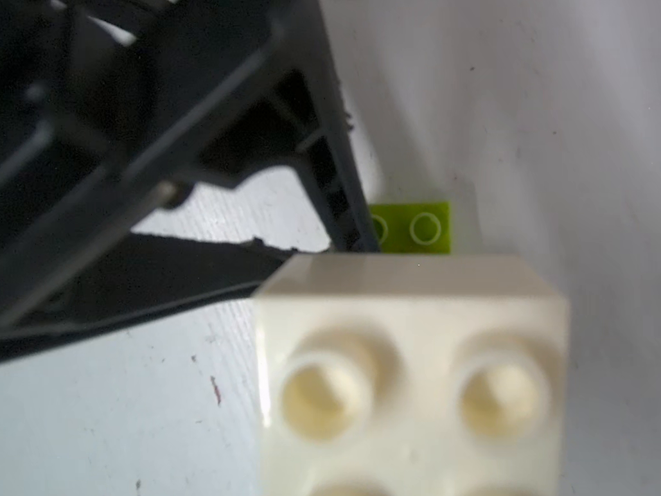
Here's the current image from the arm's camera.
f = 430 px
**Question:** Estimate how far from the lens the white studded plastic brick @ x=412, y=444 is. (in inches)
**Answer:** about 2.2 inches

**Question:** Checking: how far is the spot at x=4, y=488 from my camera right now? (in inches)
**Answer:** about 7.5 inches

**Question:** How far away from the viewer does the spot at x=426, y=107 sit? (in inches)
**Answer:** about 5.8 inches

**Question:** Estimate how far from the lens the spot at x=505, y=141 is. (in inches)
**Answer:** about 5.6 inches

**Question:** So is the spot at x=198, y=426 further from the camera than 20 inches, would you say? Answer yes or no.
**Answer:** no

**Question:** What's the distance to the spot at x=613, y=182 from the camera position? (in inches)
**Answer:** about 5.3 inches

